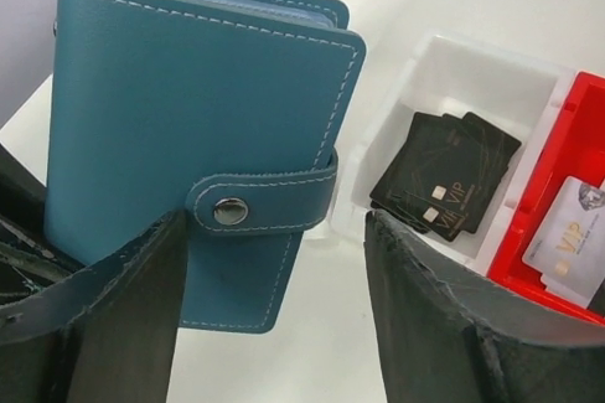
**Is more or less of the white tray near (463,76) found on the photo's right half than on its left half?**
more

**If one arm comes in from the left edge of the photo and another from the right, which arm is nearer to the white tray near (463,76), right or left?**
right

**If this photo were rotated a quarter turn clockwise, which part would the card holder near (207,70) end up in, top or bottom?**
top

